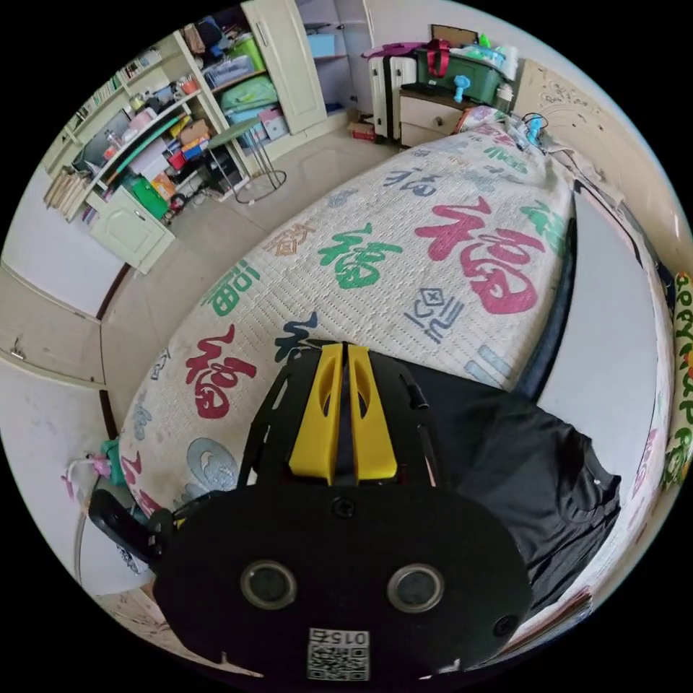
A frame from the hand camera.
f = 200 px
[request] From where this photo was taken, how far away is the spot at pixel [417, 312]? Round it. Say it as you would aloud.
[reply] Twenty-six centimetres.
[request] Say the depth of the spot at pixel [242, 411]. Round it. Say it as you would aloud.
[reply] Twenty-six centimetres.
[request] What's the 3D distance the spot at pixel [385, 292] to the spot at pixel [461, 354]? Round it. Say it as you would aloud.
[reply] Thirteen centimetres.
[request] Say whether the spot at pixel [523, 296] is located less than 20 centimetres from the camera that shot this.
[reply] No.
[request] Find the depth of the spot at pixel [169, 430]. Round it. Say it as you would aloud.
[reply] Twenty-seven centimetres.
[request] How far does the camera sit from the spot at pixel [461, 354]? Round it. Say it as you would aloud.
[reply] Twenty-three centimetres.
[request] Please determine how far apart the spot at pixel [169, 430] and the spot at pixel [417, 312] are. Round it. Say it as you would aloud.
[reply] Forty-six centimetres.
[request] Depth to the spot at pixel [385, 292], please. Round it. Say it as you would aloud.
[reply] Twenty-eight centimetres.
